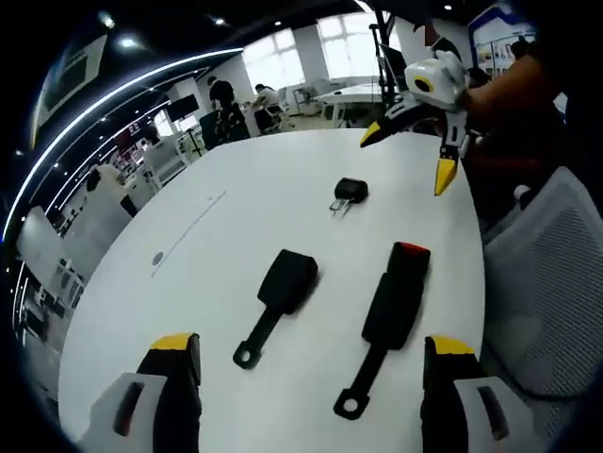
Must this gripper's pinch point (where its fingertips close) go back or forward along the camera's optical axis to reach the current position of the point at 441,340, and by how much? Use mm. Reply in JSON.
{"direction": "back", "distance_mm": 36}

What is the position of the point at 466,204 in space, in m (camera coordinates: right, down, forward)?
(0.283, -0.067, 0.283)

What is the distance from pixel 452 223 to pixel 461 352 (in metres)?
0.263

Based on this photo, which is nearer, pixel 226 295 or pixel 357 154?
pixel 226 295

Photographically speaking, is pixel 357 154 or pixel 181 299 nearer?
pixel 181 299

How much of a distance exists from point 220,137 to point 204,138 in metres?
0.219

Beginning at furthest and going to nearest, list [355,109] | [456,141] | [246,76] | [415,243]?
[246,76]
[355,109]
[415,243]
[456,141]

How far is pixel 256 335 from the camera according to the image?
0.213 metres

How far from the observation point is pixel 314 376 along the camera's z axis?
17.3 centimetres

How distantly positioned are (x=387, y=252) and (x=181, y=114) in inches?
138.64

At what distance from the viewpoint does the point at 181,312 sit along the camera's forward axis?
0.256 metres

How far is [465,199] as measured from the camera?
29.1 cm

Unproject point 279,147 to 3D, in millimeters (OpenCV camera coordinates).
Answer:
(-116, -323, 637)

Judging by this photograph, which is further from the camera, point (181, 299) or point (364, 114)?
point (364, 114)

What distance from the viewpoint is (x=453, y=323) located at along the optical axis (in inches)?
6.70

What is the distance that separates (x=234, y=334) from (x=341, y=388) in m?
0.145

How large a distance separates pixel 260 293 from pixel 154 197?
85.0cm

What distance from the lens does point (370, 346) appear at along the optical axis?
180mm

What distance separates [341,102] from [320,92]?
2620 millimetres

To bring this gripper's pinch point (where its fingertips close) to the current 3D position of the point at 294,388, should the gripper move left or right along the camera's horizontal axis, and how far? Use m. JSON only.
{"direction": "left", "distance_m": 0.022}

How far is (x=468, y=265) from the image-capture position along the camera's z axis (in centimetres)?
21.0

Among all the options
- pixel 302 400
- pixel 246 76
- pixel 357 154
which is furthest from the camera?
pixel 246 76

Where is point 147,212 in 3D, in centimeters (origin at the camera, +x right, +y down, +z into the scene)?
(-67.3, -11.3, 60.3)

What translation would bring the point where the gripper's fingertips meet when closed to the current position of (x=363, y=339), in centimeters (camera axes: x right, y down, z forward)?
(5.0, 4.6, 7.4)

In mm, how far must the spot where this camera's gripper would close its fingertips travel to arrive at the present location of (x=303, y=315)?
112

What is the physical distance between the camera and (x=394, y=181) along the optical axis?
0.363 metres

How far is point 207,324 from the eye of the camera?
0.774 feet
